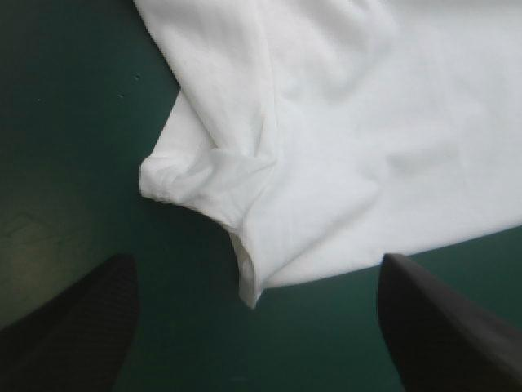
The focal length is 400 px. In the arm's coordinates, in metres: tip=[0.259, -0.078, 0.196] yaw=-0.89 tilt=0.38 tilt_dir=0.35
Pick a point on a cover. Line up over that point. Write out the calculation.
Cover: pixel (220, 184)
Going straight down, the gripper lands at: (241, 240)
Gap right in the image ≈ -0.009 m
Gap up in the image ≈ 0.028 m
Image right, in the arm's axes = (cos(yaw), sin(yaw)) = (cos(-0.89), sin(-0.89)) = (0.629, -0.777)
Image up, in the arm's axes = (-sin(yaw), cos(yaw)) = (0.777, 0.629)
Move = gap right * image right + gap up * image up = -0.009 * (0.629, -0.777) + 0.028 * (0.777, 0.629) = (0.016, 0.025) m
Target = tip + move = (0.259, -0.078) + (0.016, 0.025) = (0.275, -0.053) m
Distance to move = sqrt(0.016^2 + 0.025^2) = 0.030 m
Lined up before the move (within 0.02 m)? 0.030 >= 0.02, so no
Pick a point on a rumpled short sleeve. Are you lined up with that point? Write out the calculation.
Rumpled short sleeve: pixel (205, 175)
Going straight down, the gripper lands at: (241, 240)
Gap right in the image ≈ -0.016 m
Gap up in the image ≈ 0.032 m
Image right, in the arm's axes = (cos(yaw), sin(yaw)) = (cos(-0.89), sin(-0.89)) = (0.629, -0.777)
Image up, in the arm's axes = (-sin(yaw), cos(yaw)) = (0.777, 0.629)
Move = gap right * image right + gap up * image up = -0.016 * (0.629, -0.777) + 0.032 * (0.777, 0.629) = (0.015, 0.033) m
Target = tip + move = (0.259, -0.078) + (0.015, 0.033) = (0.274, -0.045) m
Distance to move = sqrt(0.015^2 + 0.033^2) = 0.036 m
Lined up (within 0.02 m)? 0.036 >= 0.02, so no
